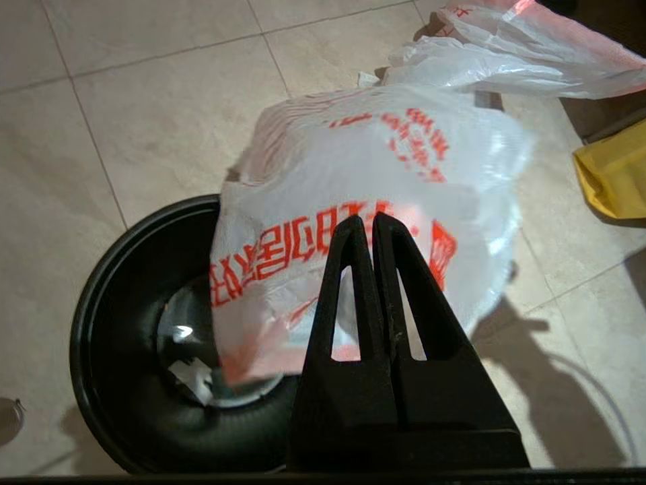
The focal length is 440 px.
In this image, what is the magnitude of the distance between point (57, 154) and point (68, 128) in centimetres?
4.2

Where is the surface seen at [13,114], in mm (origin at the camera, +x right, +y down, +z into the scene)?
(-446, -184, 632)

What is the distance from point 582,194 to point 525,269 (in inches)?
7.92

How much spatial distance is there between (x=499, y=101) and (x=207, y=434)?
0.743 meters

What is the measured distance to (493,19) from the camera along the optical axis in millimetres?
592

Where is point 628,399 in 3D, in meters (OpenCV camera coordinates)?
(0.545, 0.280, 0.756)

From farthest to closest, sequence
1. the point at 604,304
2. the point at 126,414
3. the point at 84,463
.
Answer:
the point at 604,304 → the point at 84,463 → the point at 126,414

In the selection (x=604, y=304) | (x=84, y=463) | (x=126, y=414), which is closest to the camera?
(x=126, y=414)

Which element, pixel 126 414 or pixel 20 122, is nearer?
pixel 126 414

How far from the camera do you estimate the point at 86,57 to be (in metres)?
0.668

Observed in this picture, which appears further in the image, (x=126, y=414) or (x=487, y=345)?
(x=487, y=345)

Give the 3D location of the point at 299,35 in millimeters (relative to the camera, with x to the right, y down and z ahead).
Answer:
(-39, -355, 750)

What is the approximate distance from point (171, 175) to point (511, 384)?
64.8 centimetres

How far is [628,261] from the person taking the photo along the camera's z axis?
81.2 cm

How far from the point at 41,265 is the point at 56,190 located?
11.2 centimetres

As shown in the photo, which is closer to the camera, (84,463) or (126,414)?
(126,414)

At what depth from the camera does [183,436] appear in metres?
0.470

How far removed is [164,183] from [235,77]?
0.684 feet

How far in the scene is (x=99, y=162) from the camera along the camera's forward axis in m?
0.651

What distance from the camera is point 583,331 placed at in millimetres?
763

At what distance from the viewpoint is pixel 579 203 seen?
0.814 meters

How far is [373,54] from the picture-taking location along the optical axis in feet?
2.534

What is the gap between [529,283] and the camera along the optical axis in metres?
0.763
